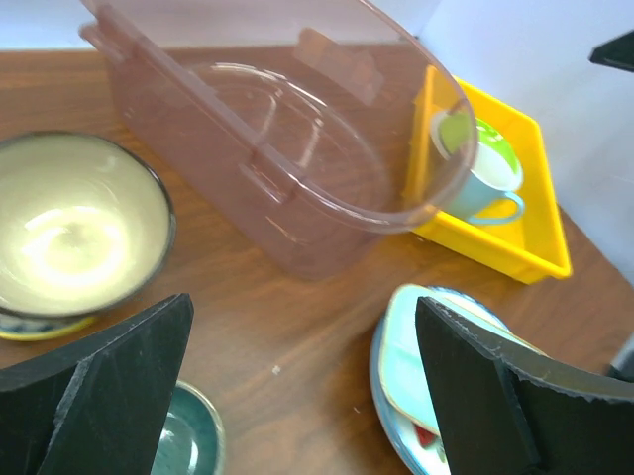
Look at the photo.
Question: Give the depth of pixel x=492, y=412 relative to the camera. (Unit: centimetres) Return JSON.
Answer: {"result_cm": 8.3}

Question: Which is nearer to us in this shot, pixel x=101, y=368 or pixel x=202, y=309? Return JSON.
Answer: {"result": "pixel x=101, y=368"}

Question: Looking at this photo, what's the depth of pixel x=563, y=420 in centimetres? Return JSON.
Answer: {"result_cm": 6.0}

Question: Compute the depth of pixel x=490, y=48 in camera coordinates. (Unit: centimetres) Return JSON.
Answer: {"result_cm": 80.5}

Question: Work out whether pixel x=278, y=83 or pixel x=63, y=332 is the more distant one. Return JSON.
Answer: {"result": "pixel x=278, y=83"}

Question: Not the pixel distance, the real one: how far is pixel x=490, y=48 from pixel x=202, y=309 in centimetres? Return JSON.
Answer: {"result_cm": 79.2}

